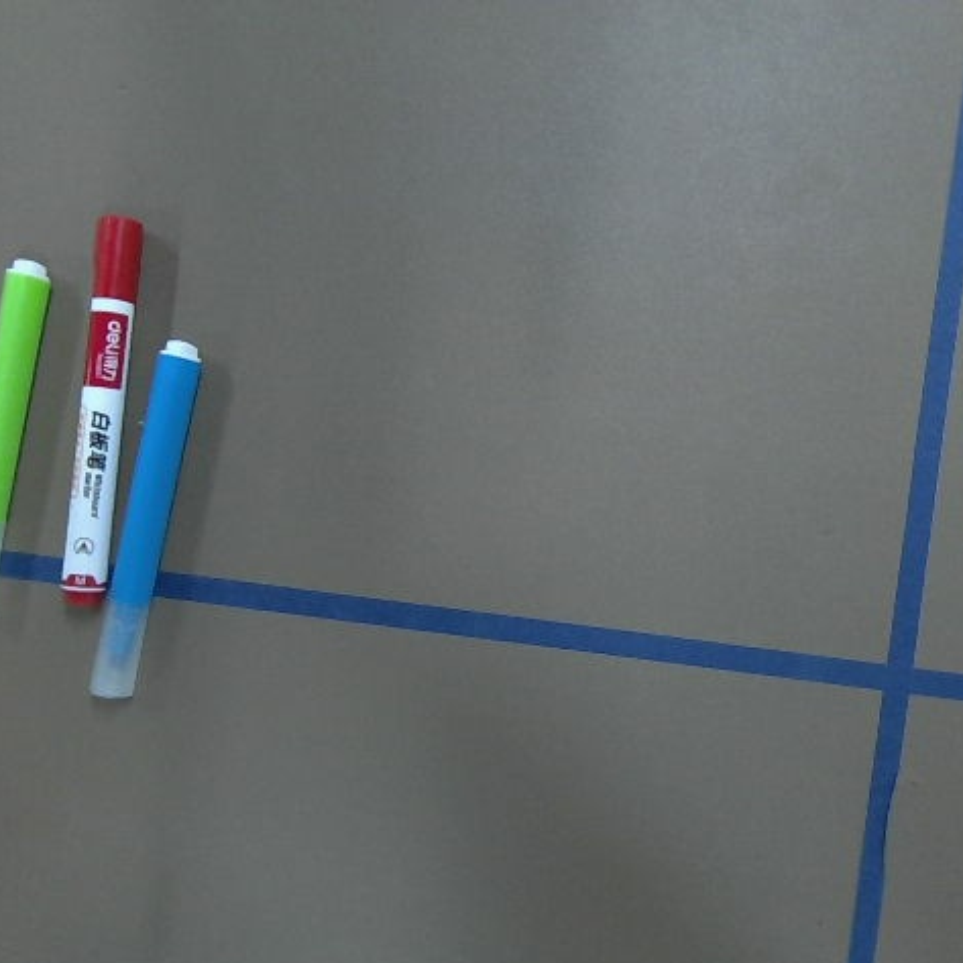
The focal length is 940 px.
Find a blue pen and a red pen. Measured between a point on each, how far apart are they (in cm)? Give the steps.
Blue pen: at (174, 387), depth ≈ 34.6 cm
Red pen: at (121, 235), depth ≈ 34.7 cm
Difference in the image plane ≈ 6.0 cm
Depth difference = 34.7 - 34.6 = 0.1 cm
Distance = sqrt(difference in the image plane^2 + depth difference^2) = sqrt(6.0^2 + 0.1^2) = 6.0 cm
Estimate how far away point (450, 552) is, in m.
0.357
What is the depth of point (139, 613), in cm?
34.8
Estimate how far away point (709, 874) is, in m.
0.356
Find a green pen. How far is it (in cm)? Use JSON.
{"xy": [25, 296], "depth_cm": 34.9}
